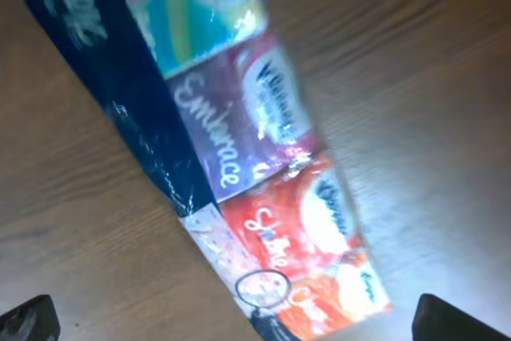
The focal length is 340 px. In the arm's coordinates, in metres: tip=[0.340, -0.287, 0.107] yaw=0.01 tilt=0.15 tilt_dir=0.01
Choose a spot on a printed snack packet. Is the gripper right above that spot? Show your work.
Printed snack packet: at (215, 127)
Where the gripper would land: (220, 215)
Gap right in the picture ≈ -0.002 m
Gap up in the picture ≈ 0.039 m
Picture right, in the arm's axes = (cos(yaw), sin(yaw)) = (cos(0.01), sin(0.01)) = (1.000, 0.010)
Picture up, in the arm's axes = (-sin(yaw), cos(yaw)) = (-0.010, 1.000)
Move = gap right × picture right + gap up × picture up = -0.002 × (1.000, 0.010) + 0.039 × (-0.010, 1.000) = (-0.002, 0.039) m
New position = tip + move = (0.340, -0.287) + (-0.002, 0.039) = (0.338, -0.248) m
Length of the move = √((-0.002)² + 0.039²) = 0.039 m
Lined up (within 0.02 m)? 0.039 ≥ 0.02, so no
